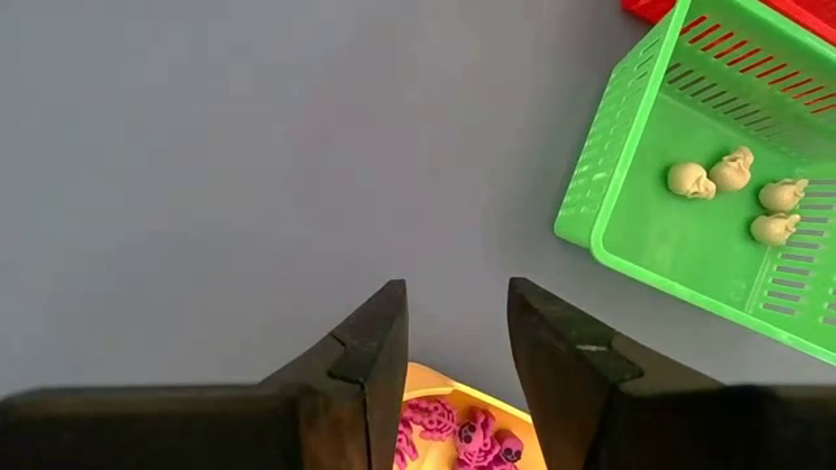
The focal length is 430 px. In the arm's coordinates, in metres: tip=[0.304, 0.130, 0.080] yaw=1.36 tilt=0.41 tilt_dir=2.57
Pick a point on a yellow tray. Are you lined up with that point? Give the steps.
Yellow tray: at (427, 384)
Where the gripper would land: (409, 282)
Error right in the picture ≈ 0.001 m
Error up in the picture ≈ -0.034 m
Picture right, in the arm's axes = (cos(yaw), sin(yaw)) = (cos(1.36), sin(1.36)) = (0.209, 0.978)
Picture up, in the arm's axes = (-sin(yaw), cos(yaw)) = (-0.978, 0.209)
Move = error right · picture right + error up · picture up = 0.001 · (0.209, 0.978) + (-0.034) · (-0.978, 0.209) = (0.033, -0.006) m
Target = tip + move = (0.304, 0.130) + (0.033, -0.006) = (0.337, 0.124) m
Length of the move = √(0.033² + (-0.006)²) = 0.034 m
Lined up (within 0.02 m)? 0.034 ≥ 0.02, so no
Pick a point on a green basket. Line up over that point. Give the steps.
Green basket: at (721, 85)
Where the gripper would land: (409, 282)
Error right in the picture ≈ 0.142 m
Error up in the picture ≈ 0.091 m
Picture right, in the arm's axes = (cos(yaw), sin(yaw)) = (cos(1.36), sin(1.36)) = (0.209, 0.978)
Picture up, in the arm's axes = (-sin(yaw), cos(yaw)) = (-0.978, 0.209)
Move = error right · picture right + error up · picture up = 0.142 · (0.209, 0.978) + 0.091 · (-0.978, 0.209) = (-0.059, 0.158) m
Target = tip + move = (0.304, 0.130) + (-0.059, 0.158) = (0.245, 0.288) m
Length of the move = √((-0.059)² + 0.158²) = 0.169 m
Lined up already (within 0.02 m)? 0.169 ≥ 0.02, so no
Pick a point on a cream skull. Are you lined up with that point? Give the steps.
Cream skull: at (689, 183)
Where the gripper would land: (409, 282)
Error right in the picture ≈ 0.133 m
Error up in the picture ≈ 0.046 m
Picture right, in the arm's axes = (cos(yaw), sin(yaw)) = (cos(1.36), sin(1.36)) = (0.209, 0.978)
Picture up, in the arm's axes = (-sin(yaw), cos(yaw)) = (-0.978, 0.209)
Move = error right · picture right + error up · picture up = 0.133 · (0.209, 0.978) + 0.046 · (-0.978, 0.209) = (-0.017, 0.140) m
Target = tip + move = (0.304, 0.130) + (-0.017, 0.140) = (0.287, 0.270) m
Length of the move = √((-0.017)² + 0.140²) = 0.141 m
Lined up (within 0.02 m)? 0.141 ≥ 0.02, so no
